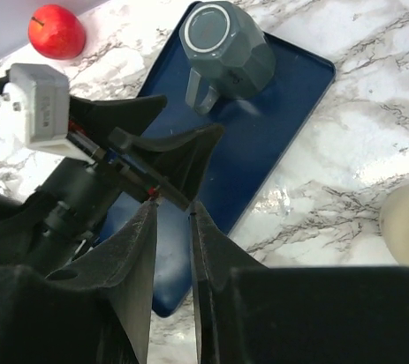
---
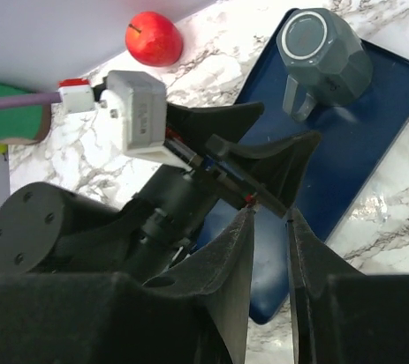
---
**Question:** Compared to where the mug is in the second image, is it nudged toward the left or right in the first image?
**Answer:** left

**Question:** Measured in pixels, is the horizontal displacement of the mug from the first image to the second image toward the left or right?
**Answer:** right

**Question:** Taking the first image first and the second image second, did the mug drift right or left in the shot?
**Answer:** right

